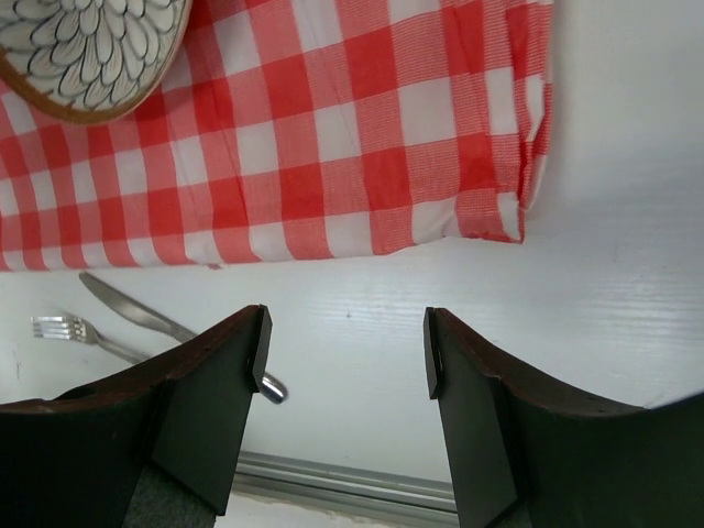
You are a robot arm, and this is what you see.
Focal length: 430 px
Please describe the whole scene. A red and white checkered cloth lies on a white surface, with a dish with a petal-like pattern at the top left. A fork and a knife lie below the cloth on the left, partly hidden by one of the gripper's dark fingers. The two gripper fingers reach in from the bottom corners.
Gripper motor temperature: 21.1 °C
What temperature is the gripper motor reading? 21.1 °C
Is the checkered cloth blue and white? No, it's red and white.
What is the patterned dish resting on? The patterned dish is resting on the checkered cloth.
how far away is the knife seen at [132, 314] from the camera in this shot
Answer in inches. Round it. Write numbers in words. fifteen inches
